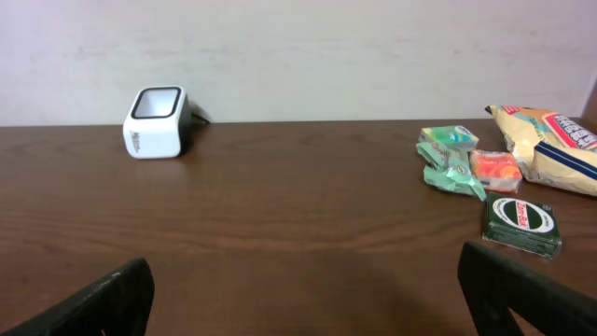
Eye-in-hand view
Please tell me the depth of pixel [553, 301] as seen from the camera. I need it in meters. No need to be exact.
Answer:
0.06 m, roughly.
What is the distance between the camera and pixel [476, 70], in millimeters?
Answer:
It's 564 mm away.
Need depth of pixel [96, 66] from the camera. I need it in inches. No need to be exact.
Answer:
Pixel [96, 66] sits about 22 in away.
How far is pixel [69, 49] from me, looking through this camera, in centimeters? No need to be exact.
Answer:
Roughly 55 cm.
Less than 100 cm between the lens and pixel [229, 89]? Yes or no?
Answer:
yes
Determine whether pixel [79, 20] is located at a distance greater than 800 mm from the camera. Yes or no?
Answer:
no
